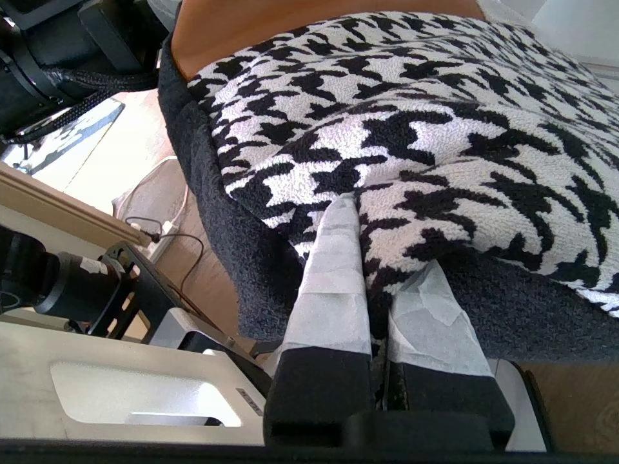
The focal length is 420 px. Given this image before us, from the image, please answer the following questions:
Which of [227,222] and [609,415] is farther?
[609,415]

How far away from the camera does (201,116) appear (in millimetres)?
216

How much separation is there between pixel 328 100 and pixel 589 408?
667 millimetres

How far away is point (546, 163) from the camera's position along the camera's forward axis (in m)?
0.142

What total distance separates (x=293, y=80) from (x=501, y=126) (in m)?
0.096

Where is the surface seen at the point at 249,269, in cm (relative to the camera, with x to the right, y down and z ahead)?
(-2.5, 1.6, 17.4)

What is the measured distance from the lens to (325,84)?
7.45 inches

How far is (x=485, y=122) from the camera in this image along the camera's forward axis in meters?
0.146

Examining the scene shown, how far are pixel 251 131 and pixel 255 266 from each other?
62 mm

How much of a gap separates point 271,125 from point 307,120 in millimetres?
17

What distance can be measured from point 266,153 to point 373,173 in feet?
0.173

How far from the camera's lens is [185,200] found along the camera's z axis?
5.144 ft

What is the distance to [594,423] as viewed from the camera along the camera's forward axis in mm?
588

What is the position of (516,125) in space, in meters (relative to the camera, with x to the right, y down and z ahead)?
(0.073, -0.038, 0.144)

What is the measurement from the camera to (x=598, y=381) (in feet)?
2.021

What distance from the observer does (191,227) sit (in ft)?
4.766

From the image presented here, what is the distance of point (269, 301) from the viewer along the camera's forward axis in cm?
16.8

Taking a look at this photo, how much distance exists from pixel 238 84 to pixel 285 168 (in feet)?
0.246

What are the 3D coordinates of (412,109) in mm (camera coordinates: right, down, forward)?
(37, -44, 149)

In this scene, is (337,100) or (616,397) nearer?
(337,100)
